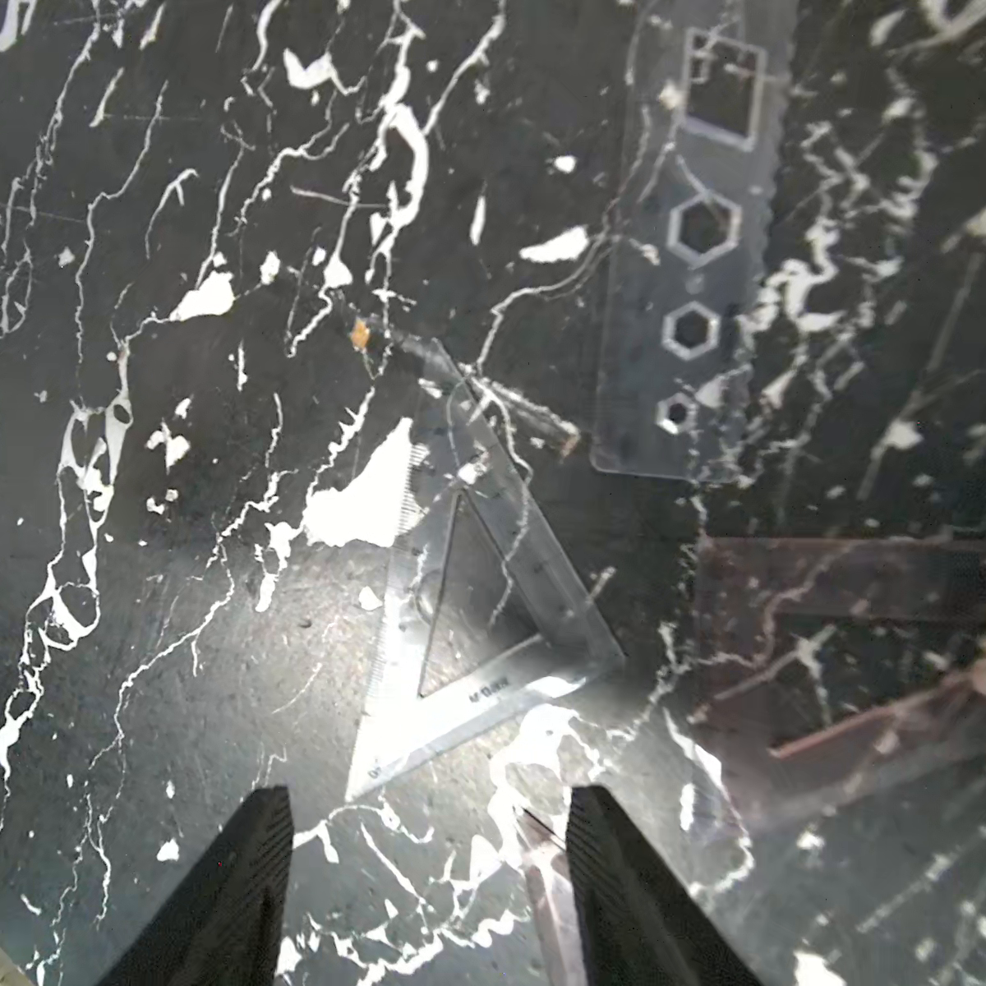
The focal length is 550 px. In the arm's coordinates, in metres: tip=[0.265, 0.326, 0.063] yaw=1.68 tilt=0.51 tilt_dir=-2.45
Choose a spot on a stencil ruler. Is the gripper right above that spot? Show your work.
Stencil ruler: at (494, 642)
Going straight down, the gripper lands at: (493, 698)
Gap right in the picture ≈ 0.001 m
Gap up in the picture ≈ 0.014 m
Picture right, in the arm's axes = (cos(yaw), sin(yaw)) = (cos(1.68), sin(1.68)) = (-0.109, 0.994)
Picture up, in the arm's axes = (-sin(yaw), cos(yaw)) = (-0.994, -0.109)
Move = gap right × picture right + gap up × picture up = 0.001 × (-0.109, 0.994) + 0.014 × (-0.994, -0.109) = (-0.014, -0.001) m
New position = tip + move = (0.265, 0.326) + (-0.014, -0.001) = (0.251, 0.325) m
Distance to move = √((-0.014)² + (-0.001)²) = 0.014 m
Lined up (within 0.02 m)? 0.014 < 0.02, so yes
